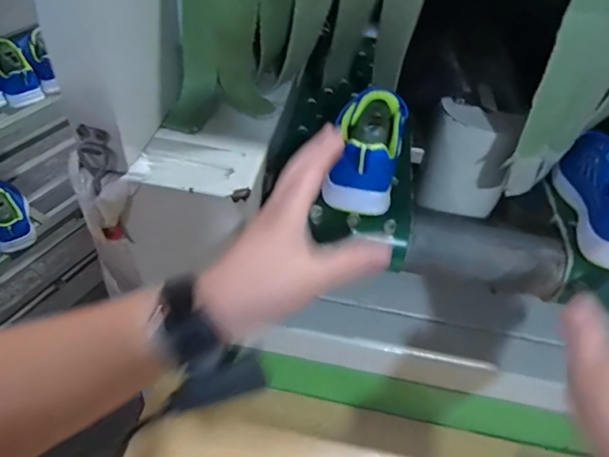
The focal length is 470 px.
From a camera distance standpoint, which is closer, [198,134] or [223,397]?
[223,397]

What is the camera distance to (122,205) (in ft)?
1.256

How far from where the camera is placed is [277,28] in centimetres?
42.7

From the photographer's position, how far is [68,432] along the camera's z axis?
0.300m

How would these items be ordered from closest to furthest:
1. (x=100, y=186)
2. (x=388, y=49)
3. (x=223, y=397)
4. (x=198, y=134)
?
(x=223, y=397) → (x=100, y=186) → (x=198, y=134) → (x=388, y=49)

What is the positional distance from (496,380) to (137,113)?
427 mm

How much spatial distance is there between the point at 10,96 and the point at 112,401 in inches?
26.22

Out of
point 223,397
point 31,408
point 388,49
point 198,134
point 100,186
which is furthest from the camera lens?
point 388,49

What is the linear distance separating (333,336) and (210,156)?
0.221m

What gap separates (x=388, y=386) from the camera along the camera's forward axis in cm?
56.0

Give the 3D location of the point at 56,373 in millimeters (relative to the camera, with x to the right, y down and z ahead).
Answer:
(-153, 89, 284)

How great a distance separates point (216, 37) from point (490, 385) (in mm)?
431

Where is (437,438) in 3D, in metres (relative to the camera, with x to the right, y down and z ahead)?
(0.153, 0.241, 0.547)

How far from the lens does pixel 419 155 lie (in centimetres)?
54.2

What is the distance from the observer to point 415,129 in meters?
0.545

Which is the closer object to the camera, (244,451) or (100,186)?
(100,186)

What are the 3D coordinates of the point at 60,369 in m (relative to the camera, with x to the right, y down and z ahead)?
(-0.151, 0.087, 0.285)

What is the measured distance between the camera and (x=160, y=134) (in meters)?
0.419

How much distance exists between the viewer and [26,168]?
1024mm

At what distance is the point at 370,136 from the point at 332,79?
18.1 cm

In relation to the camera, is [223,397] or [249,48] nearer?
[223,397]

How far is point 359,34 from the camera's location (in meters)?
0.504

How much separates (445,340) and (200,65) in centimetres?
36.8
